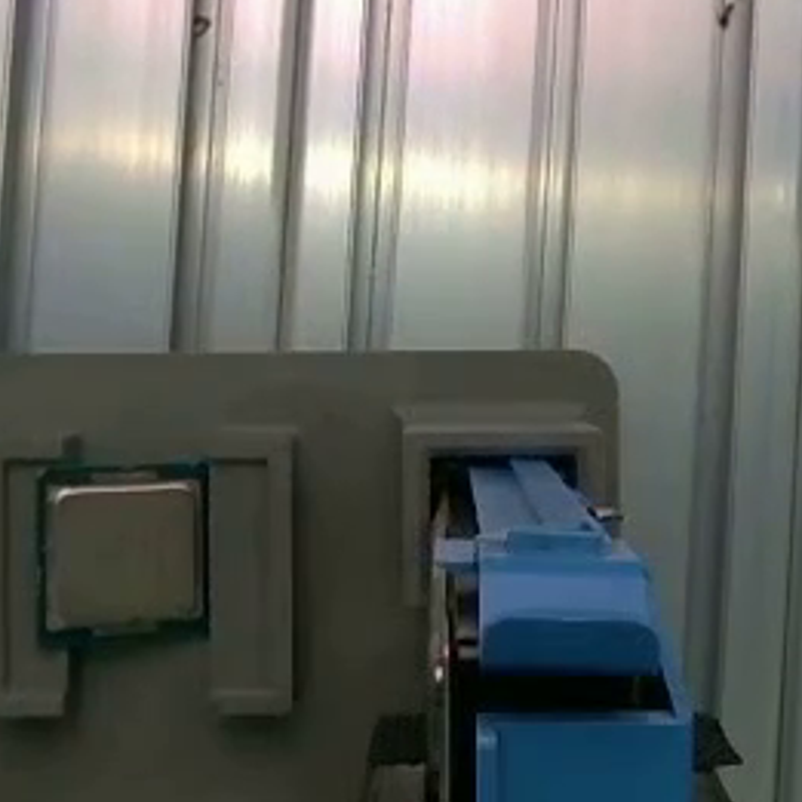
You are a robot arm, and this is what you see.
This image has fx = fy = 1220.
> How far should the jaws open to grab the square metal-lidded processor at column 118, row 530? In millimeters, please.
32 mm
